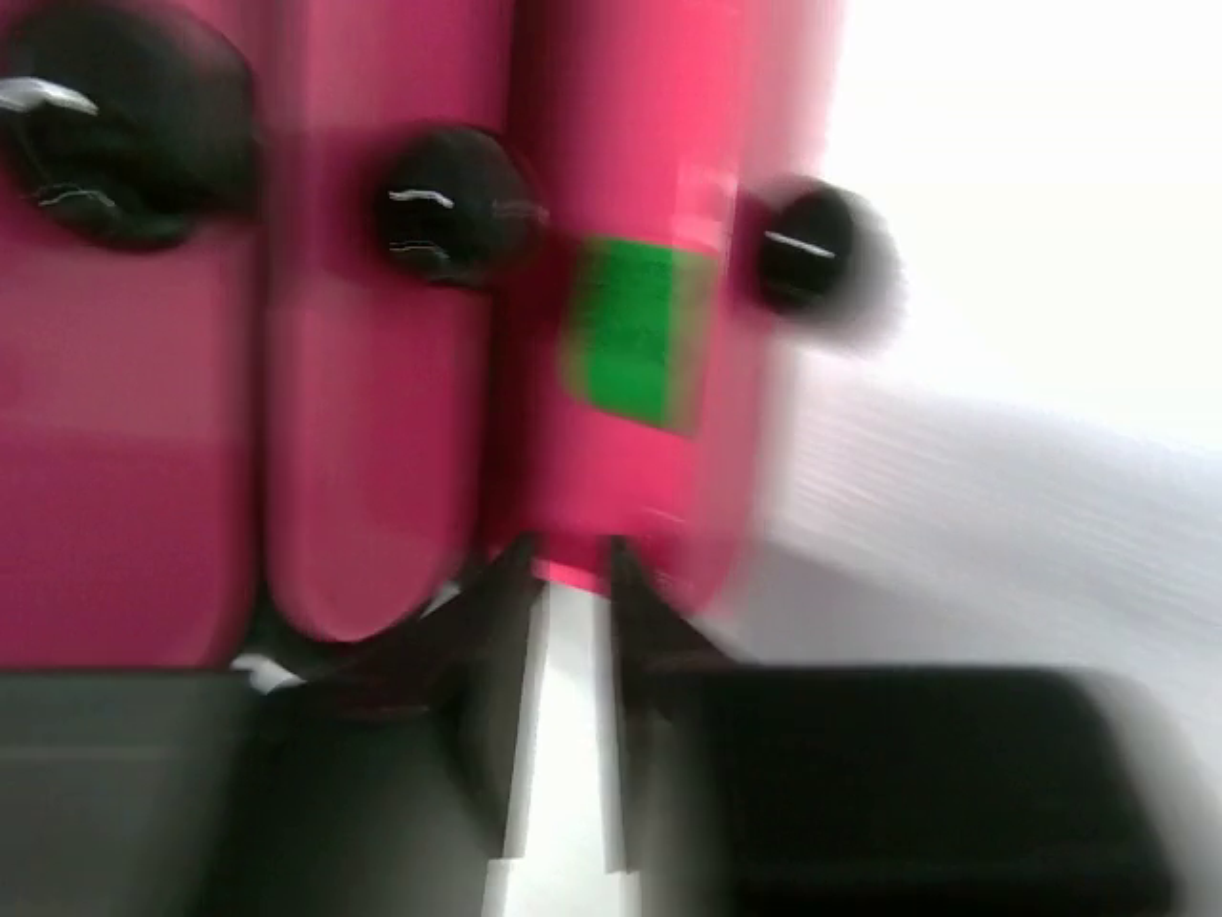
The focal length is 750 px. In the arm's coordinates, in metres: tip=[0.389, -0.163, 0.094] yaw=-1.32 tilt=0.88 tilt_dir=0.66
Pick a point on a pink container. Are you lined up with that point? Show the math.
Pink container: at (655, 115)
Going straight down, the gripper lands at: (669, 510)
Error right in the picture ≈ -0.007 m
Error up in the picture ≈ 0.104 m
Picture right, in the arm's axes = (cos(yaw), sin(yaw)) = (cos(-1.32), sin(-1.32)) = (0.248, -0.969)
Picture up, in the arm's axes = (-sin(yaw), cos(yaw)) = (0.969, 0.248)
Move = error right × picture right + error up × picture up = -0.007 × (0.248, -0.969) + 0.104 × (0.969, 0.248) = (0.099, 0.033) m
Target = tip + move = (0.389, -0.163) + (0.099, 0.033) = (0.488, -0.130) m
Length of the move = √(0.099² + 0.033²) = 0.104 m
Lined up (within 0.02 m)? 0.104 ≥ 0.02, so no
